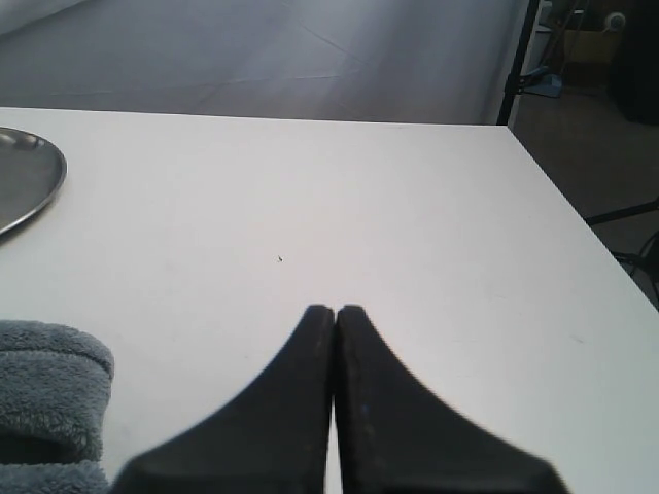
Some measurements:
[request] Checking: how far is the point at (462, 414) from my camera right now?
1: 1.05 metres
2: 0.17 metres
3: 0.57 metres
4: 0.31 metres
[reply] 4
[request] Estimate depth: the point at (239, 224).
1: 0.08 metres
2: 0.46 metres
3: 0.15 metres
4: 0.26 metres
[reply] 2
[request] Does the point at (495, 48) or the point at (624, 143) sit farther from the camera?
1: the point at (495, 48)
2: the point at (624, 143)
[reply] 2
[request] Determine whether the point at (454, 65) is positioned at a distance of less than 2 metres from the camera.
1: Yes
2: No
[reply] 1
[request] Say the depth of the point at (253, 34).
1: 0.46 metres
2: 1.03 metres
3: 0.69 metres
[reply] 2
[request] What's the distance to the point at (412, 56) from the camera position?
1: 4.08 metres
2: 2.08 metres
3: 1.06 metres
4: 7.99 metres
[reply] 3
